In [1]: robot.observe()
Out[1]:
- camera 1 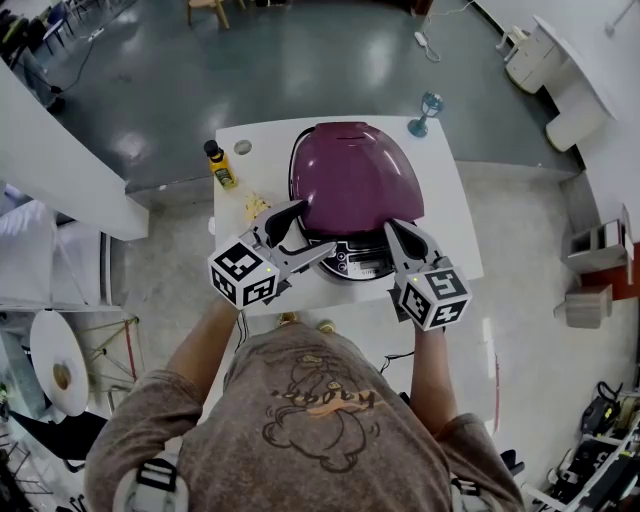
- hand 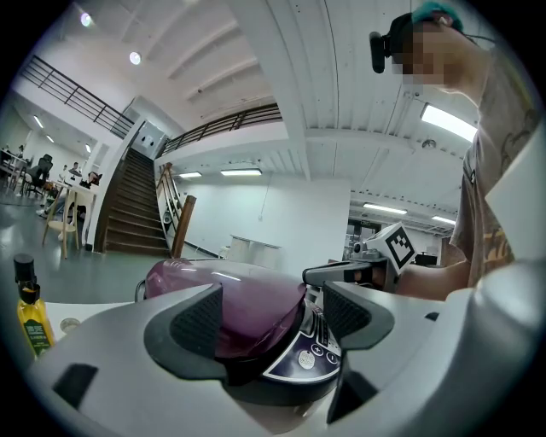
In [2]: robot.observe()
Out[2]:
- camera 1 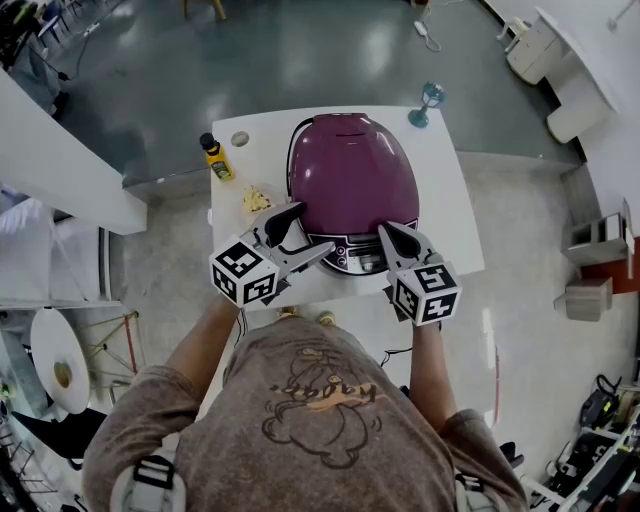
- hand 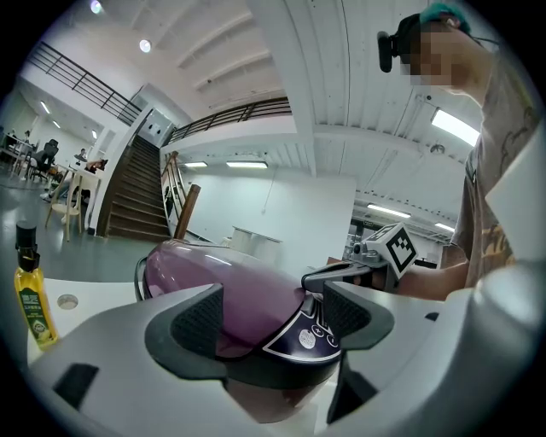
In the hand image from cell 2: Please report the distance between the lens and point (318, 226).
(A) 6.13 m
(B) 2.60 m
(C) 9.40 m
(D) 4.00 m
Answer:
(B)
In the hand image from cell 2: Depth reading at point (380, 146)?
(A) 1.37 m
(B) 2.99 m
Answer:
(A)
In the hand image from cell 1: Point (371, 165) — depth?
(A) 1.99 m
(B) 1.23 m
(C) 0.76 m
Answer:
(A)
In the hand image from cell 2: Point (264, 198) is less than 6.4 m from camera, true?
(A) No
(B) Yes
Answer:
(B)
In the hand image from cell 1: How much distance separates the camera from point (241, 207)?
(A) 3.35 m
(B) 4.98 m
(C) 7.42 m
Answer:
(A)
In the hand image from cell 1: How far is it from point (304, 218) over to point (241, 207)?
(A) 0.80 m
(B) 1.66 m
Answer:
(B)
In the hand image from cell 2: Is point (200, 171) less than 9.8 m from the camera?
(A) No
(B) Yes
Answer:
(B)
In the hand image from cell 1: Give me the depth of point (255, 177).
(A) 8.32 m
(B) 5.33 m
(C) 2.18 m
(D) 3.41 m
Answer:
(D)
